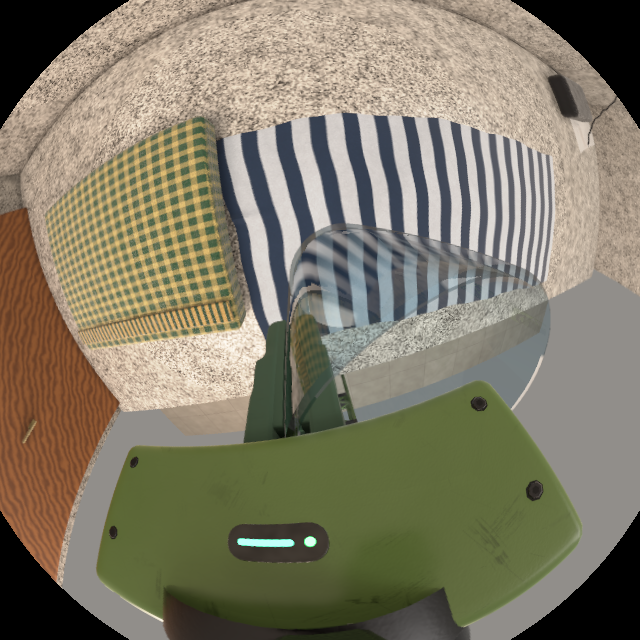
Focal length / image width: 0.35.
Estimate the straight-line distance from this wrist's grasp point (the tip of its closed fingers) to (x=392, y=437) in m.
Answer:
0.11

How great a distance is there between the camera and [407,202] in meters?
0.55

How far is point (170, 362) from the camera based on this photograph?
0.72m

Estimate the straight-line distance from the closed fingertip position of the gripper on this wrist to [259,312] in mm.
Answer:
552

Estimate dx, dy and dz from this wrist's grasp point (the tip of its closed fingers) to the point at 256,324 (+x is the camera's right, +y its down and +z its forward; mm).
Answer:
(-185, 15, 545)

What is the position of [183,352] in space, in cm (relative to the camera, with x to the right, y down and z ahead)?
(-49.9, 11.9, 71.0)

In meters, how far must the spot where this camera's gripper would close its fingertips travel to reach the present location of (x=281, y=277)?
0.51

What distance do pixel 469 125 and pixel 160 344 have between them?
1.33 meters

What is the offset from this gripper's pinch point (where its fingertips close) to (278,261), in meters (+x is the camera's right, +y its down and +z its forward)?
(-0.099, -0.162, 0.458)

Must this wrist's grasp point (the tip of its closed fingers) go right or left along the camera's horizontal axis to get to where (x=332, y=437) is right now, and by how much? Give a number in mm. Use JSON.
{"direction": "right", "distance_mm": 19}

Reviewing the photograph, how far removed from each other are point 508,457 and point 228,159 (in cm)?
67.2

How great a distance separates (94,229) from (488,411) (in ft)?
2.65

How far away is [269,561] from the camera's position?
0.069ft

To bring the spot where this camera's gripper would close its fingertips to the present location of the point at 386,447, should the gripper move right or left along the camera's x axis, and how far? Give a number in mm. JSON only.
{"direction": "right", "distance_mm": 29}

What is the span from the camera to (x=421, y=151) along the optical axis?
1.563 ft

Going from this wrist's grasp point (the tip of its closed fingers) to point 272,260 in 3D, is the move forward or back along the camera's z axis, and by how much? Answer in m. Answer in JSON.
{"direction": "forward", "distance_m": 0.455}

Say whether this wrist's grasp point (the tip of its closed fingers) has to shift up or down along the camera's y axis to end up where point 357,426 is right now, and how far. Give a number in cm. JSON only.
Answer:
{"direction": "down", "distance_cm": 2.4}

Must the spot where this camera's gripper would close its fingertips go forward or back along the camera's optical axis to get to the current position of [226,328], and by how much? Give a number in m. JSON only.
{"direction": "forward", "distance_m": 0.427}

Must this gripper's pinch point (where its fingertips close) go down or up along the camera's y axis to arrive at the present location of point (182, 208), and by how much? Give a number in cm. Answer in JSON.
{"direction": "up", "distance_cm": 25.9}

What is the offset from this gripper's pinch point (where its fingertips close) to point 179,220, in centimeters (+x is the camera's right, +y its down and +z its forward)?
(-31.5, -23.4, 27.6)
